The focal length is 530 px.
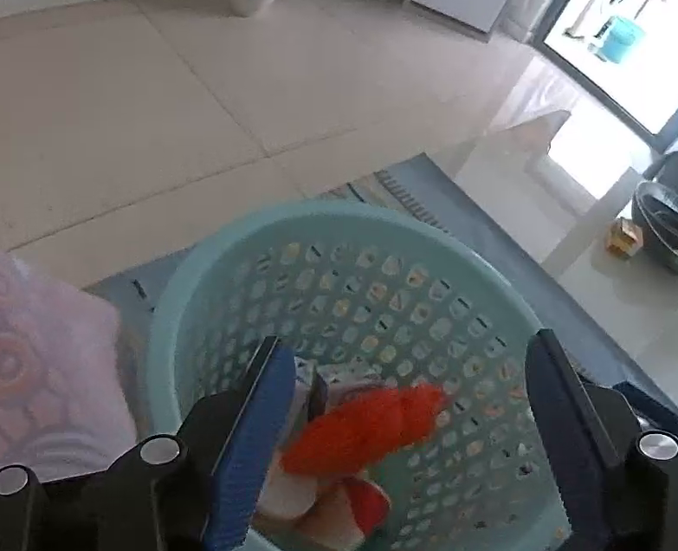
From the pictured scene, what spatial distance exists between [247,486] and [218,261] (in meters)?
0.23

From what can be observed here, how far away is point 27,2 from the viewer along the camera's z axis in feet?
4.39

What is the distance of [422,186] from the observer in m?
0.84

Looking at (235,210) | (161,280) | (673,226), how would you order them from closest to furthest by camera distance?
(161,280)
(673,226)
(235,210)

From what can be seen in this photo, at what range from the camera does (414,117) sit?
1.74 m

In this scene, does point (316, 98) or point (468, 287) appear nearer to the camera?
point (468, 287)

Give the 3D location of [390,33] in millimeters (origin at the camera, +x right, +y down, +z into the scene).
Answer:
(203, -1018, 2083)

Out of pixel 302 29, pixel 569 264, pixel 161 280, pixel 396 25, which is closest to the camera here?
pixel 161 280

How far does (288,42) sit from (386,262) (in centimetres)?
158.1

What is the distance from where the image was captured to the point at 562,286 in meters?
0.81

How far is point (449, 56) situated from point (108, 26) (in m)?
1.43

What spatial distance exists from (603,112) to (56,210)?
2.59 m

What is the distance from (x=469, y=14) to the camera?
2.35m

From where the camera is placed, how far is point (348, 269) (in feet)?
1.31

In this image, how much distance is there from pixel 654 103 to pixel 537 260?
2.60 metres

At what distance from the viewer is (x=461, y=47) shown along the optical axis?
7.436ft

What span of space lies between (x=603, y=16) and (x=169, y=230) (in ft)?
10.78

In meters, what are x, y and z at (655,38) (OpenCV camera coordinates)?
(2.172, -1.616, 2.951)

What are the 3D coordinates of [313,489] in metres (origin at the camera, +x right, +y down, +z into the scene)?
(-0.022, 0.157, 0.370)

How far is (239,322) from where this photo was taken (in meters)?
0.38

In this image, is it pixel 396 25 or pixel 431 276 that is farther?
pixel 396 25

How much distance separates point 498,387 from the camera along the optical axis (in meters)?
0.37

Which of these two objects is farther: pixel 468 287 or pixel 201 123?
pixel 201 123
